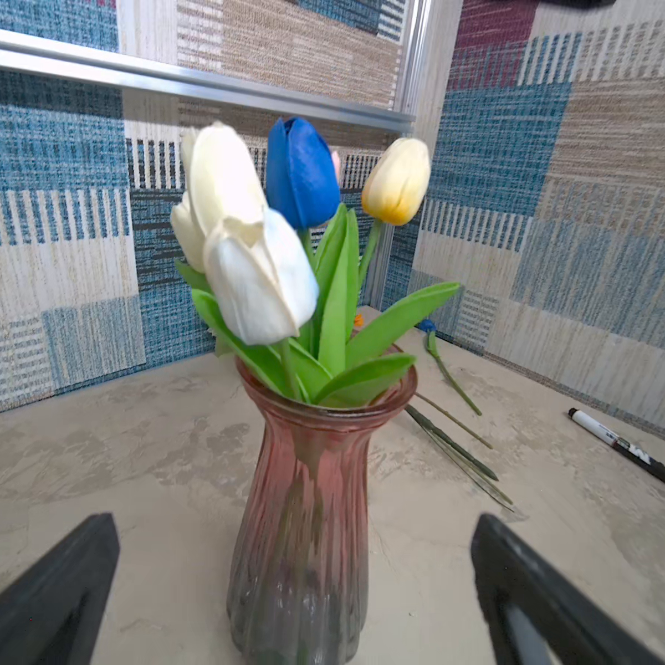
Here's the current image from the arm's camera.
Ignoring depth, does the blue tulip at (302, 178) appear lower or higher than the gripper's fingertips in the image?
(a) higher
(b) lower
a
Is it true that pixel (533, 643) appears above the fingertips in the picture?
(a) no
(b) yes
a
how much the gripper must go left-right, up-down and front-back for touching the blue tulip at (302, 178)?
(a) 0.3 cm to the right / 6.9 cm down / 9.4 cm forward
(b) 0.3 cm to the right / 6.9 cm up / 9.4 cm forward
b
